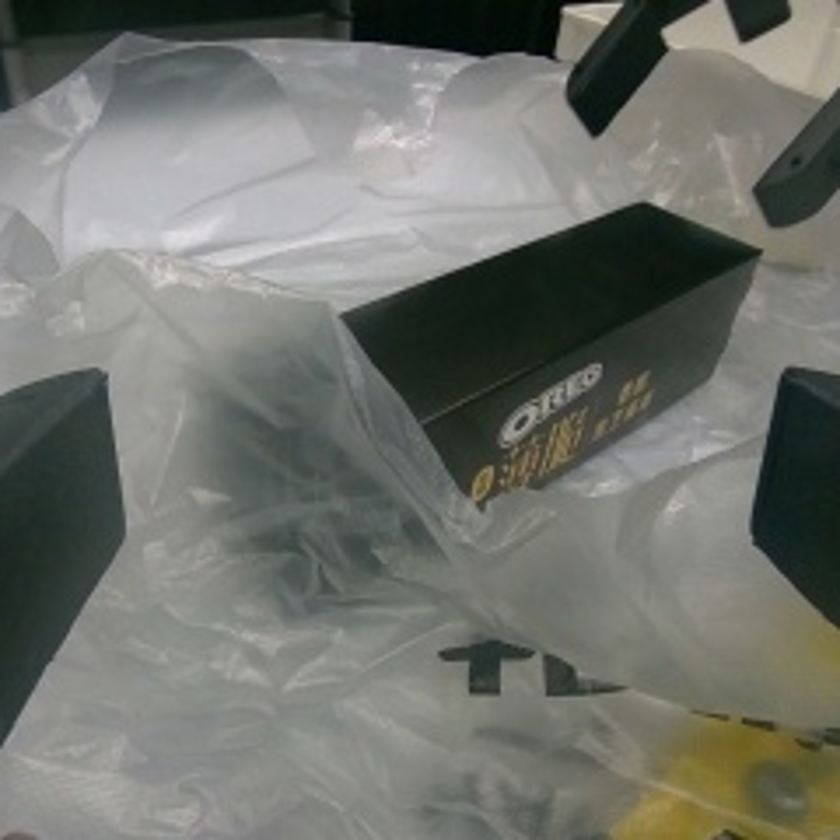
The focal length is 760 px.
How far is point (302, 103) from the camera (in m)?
0.232
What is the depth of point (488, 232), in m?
0.331
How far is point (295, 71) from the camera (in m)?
0.221
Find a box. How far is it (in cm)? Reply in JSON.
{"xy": [547, 344], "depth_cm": 19.9}
